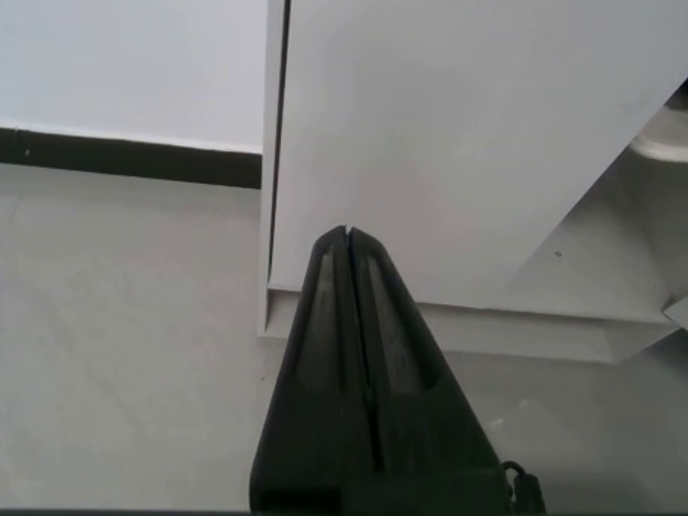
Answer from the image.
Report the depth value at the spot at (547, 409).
Approx. 547 mm

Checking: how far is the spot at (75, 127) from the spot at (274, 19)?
Approx. 446 mm

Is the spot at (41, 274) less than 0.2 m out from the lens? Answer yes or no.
No

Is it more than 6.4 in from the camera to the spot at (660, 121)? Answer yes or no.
Yes

